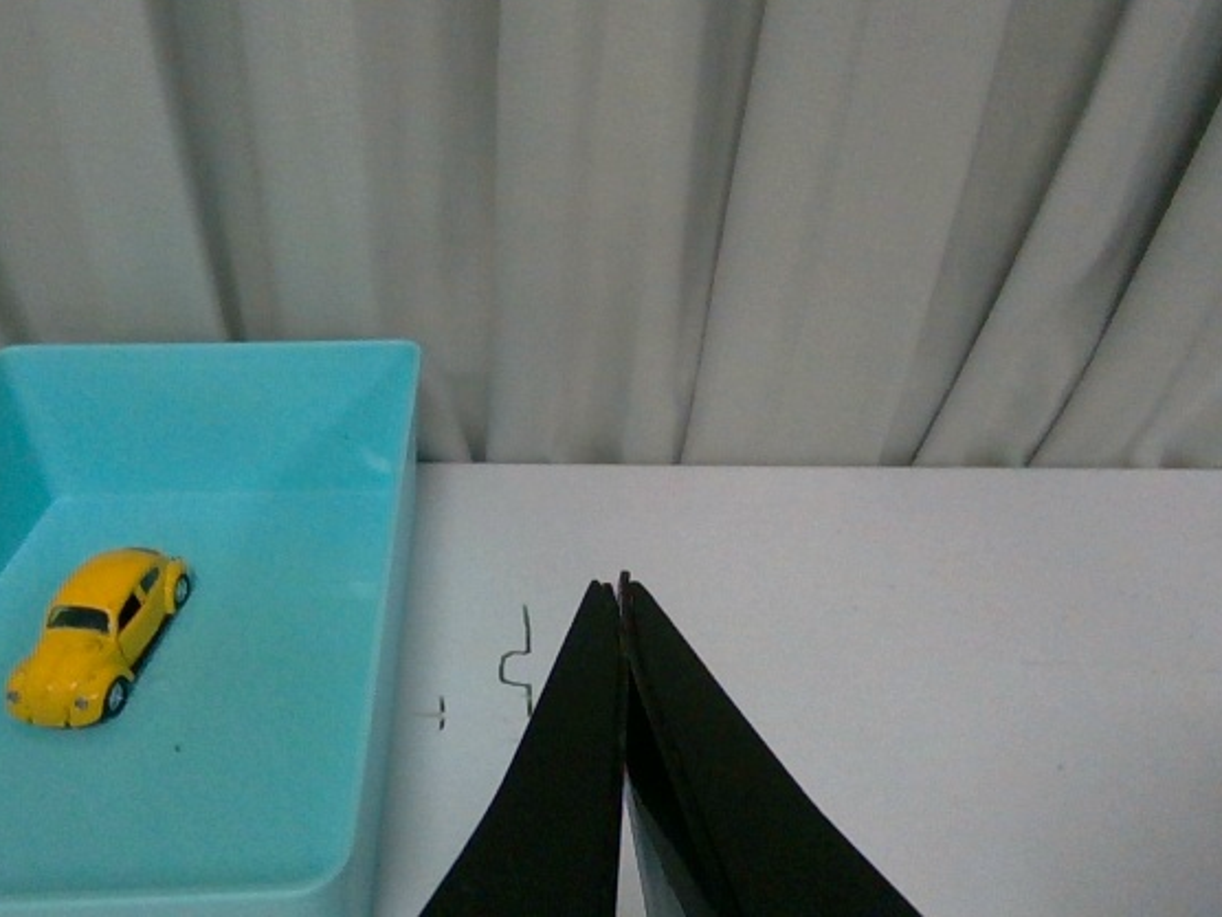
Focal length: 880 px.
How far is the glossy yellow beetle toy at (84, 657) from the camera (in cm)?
39.2
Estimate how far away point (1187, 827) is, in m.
0.371
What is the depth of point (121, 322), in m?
0.514
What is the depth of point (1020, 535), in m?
0.524
